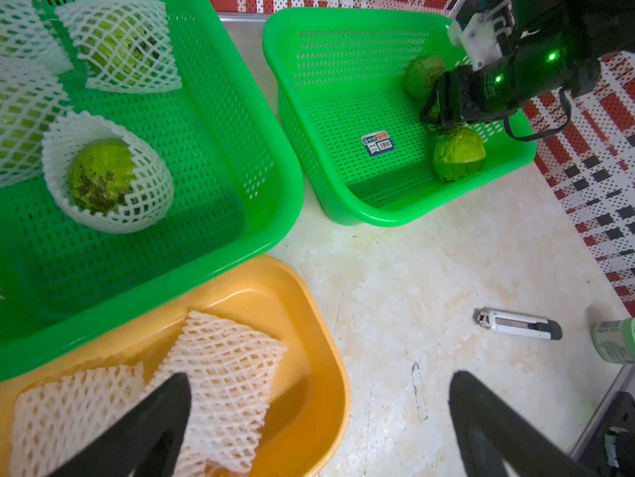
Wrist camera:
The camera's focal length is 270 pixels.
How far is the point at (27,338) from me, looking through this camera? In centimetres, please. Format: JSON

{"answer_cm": 14.8}

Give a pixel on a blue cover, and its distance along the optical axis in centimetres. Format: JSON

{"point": null, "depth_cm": null}

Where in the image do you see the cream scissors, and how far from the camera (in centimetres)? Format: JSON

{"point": null, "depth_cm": null}

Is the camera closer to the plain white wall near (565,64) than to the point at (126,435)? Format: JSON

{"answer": null}

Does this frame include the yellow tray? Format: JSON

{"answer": true}

